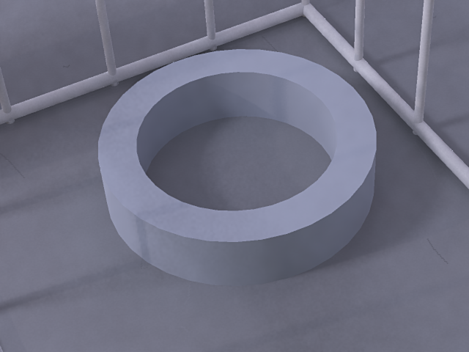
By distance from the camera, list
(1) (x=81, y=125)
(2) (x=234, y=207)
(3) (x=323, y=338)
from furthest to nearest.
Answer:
1. (1) (x=81, y=125)
2. (2) (x=234, y=207)
3. (3) (x=323, y=338)

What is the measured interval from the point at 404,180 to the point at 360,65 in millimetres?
65

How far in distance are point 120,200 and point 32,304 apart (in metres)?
0.049

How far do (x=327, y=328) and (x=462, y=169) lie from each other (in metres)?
0.088

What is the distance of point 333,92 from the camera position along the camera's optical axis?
42.5cm

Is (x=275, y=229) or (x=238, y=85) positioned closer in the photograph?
(x=275, y=229)

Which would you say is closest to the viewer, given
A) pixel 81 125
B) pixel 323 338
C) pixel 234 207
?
pixel 323 338

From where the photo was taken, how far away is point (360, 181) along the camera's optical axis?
1.279 feet

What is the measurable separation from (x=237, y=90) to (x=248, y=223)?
0.083 m

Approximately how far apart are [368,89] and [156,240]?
0.420 feet

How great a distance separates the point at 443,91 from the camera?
18.02 inches

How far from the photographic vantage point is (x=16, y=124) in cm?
45.8

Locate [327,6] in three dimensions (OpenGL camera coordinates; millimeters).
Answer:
(43, 78, -503)

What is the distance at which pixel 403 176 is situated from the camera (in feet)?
1.391

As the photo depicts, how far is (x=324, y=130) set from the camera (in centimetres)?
43.0

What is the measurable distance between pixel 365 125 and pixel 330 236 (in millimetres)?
48

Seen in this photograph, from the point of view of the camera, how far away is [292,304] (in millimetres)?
383

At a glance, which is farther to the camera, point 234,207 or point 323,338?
point 234,207

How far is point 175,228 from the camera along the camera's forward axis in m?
0.379

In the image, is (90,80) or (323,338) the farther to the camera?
(90,80)

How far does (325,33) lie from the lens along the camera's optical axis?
481 mm

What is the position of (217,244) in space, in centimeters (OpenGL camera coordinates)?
(-0.6, -2.4, -37.5)

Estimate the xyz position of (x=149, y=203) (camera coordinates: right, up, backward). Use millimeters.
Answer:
(-31, -10, -388)
